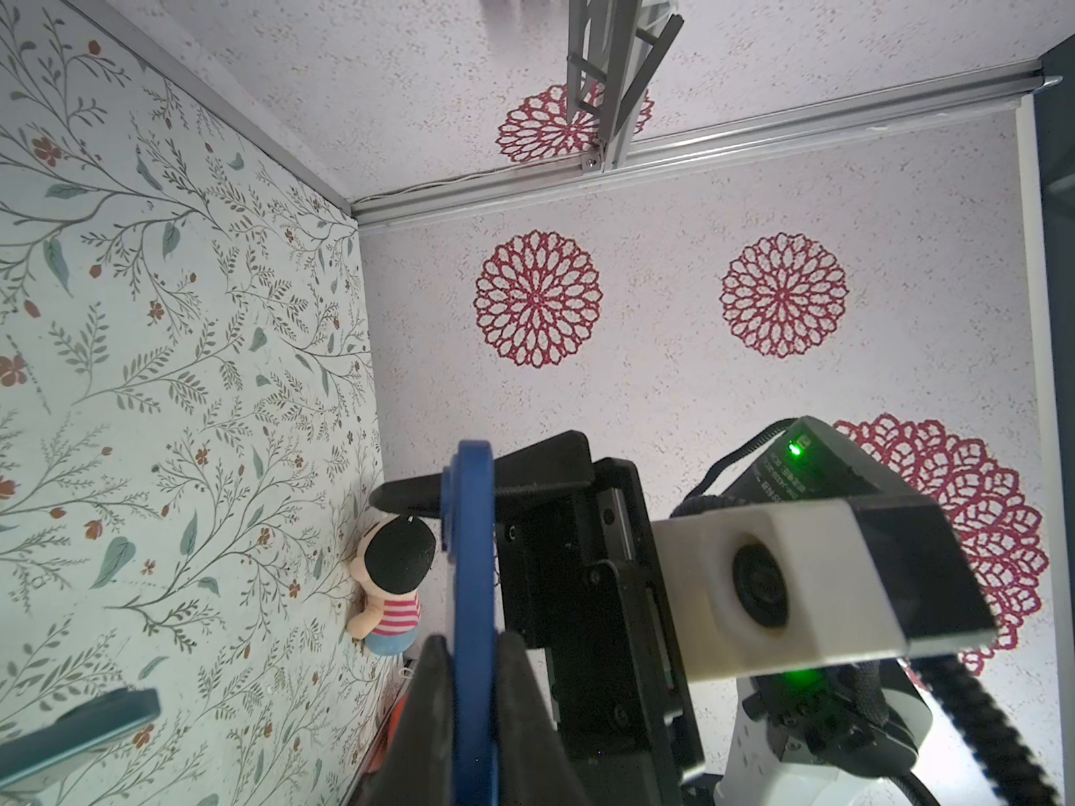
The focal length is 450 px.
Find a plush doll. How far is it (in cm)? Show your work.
Position in the image: (395, 549)
Edges: (352, 577), (416, 590)
Size in pixels = √((416 − 352)² + (590 − 577)²) = 65 px
Real size ≈ 8.5 cm
Distance from the camera = focal length × real size / size in pixels = 450 × 8.5 / 65 = 58.8 cm
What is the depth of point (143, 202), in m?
0.346
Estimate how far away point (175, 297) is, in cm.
36.7
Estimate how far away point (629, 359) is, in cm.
72.8
